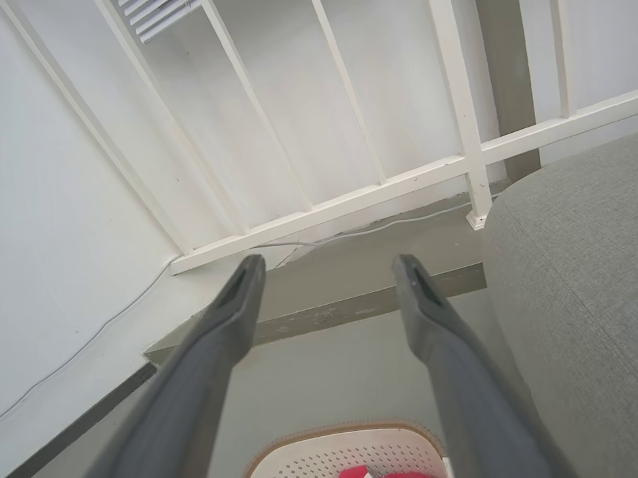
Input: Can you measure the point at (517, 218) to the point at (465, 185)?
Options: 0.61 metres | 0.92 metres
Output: 0.61 metres
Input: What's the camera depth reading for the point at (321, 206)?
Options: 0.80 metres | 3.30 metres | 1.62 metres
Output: 0.80 metres
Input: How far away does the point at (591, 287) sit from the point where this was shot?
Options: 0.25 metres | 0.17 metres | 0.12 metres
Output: 0.25 metres
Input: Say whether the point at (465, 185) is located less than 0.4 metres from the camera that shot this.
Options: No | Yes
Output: No
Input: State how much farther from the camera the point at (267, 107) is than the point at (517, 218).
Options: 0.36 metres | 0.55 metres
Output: 0.55 metres
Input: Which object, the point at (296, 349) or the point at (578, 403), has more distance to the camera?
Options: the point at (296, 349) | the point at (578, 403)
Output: the point at (296, 349)
